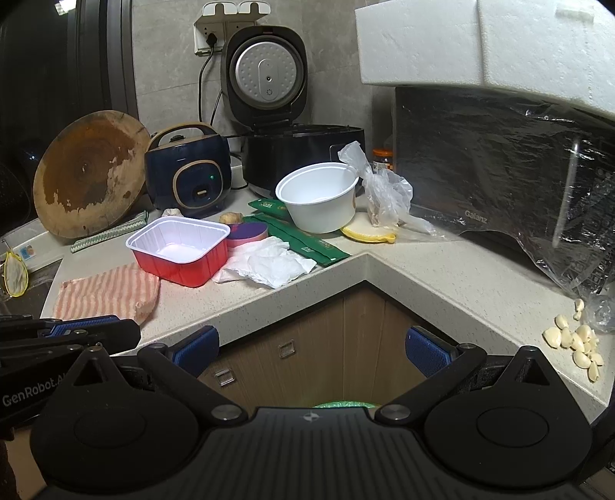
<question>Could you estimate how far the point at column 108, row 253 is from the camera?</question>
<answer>52.6 cm</answer>
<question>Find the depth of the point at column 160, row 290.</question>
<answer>40.0 cm</answer>
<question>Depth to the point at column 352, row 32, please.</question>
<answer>62.3 cm</answer>
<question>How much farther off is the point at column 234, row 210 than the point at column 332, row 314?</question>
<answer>18.0 cm</answer>
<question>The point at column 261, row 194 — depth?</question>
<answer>69.1 cm</answer>
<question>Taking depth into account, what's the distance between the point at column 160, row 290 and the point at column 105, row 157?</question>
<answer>47.9 cm</answer>
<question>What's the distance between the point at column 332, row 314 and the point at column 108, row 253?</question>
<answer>51.1 cm</answer>
